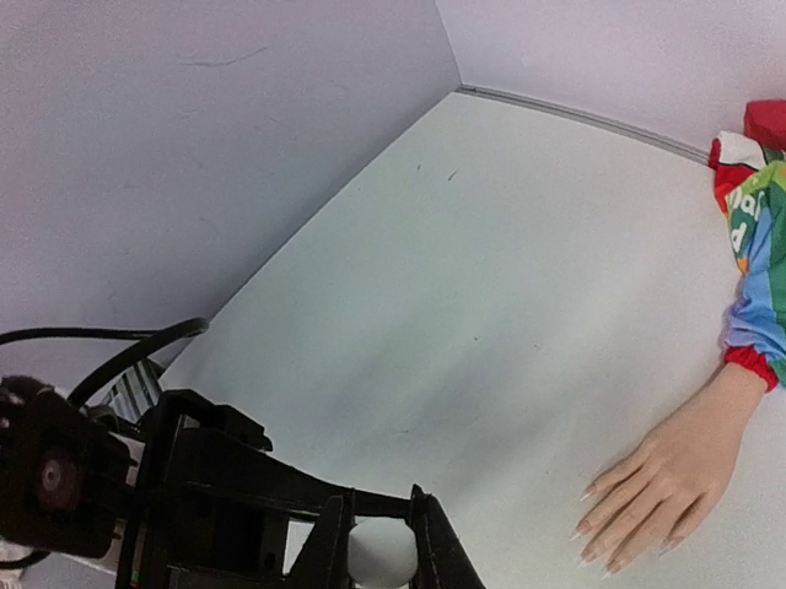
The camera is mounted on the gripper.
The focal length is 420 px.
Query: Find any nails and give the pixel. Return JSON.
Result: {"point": [579, 533]}
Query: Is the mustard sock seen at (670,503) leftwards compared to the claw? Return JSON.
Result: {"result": null}
